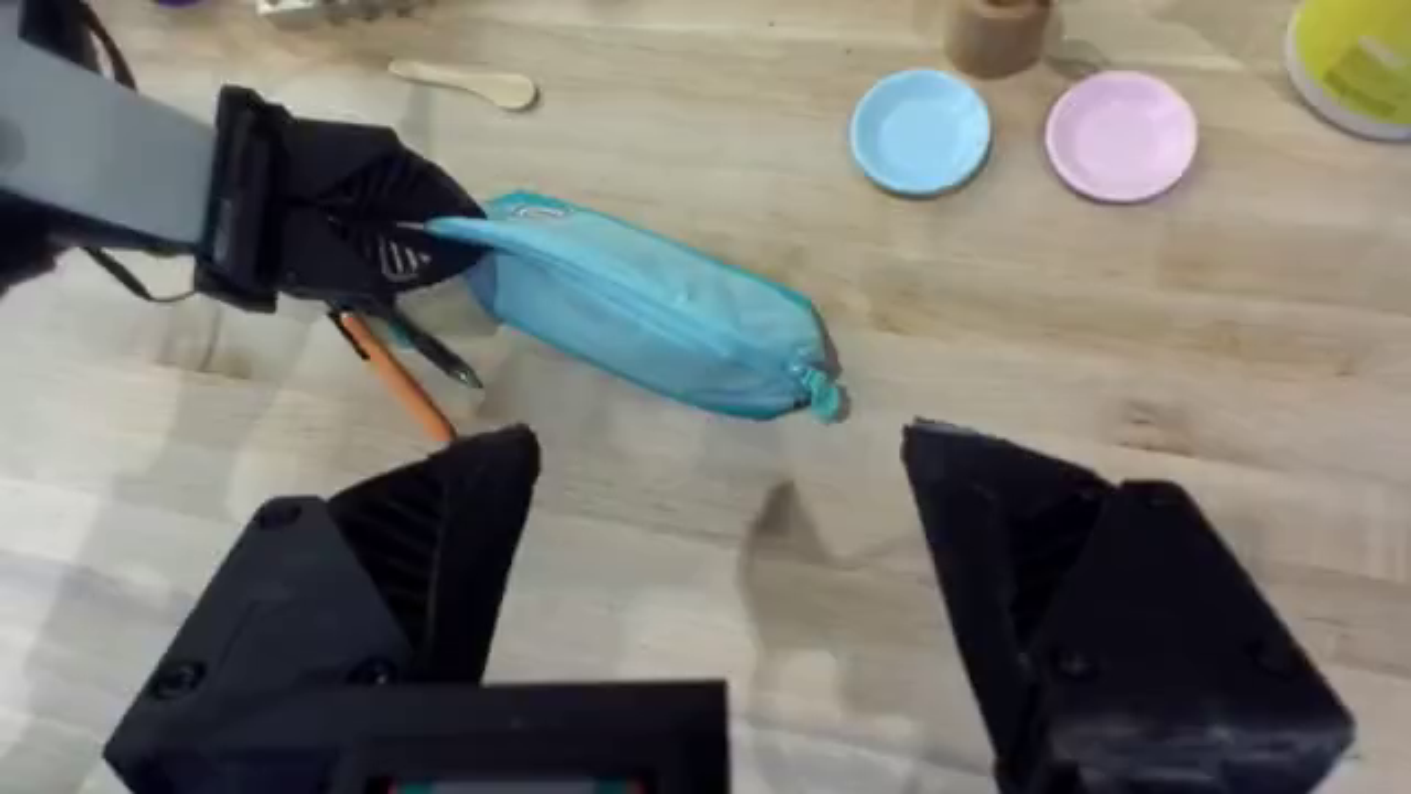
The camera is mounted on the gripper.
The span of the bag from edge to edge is 0.080m.
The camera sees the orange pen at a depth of 0.508m.
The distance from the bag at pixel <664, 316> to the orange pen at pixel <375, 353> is 0.223m.
